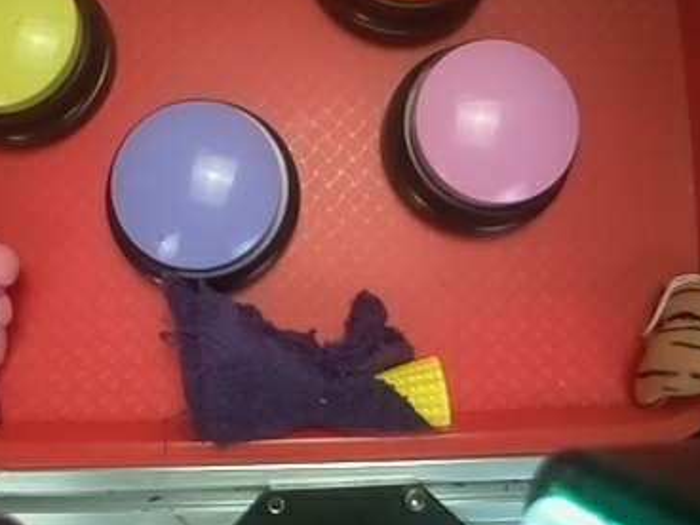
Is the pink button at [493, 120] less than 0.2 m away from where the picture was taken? no
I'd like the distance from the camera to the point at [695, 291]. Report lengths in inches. 11.2 in
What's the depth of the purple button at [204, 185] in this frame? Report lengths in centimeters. 25.8 cm
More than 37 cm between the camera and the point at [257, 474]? no
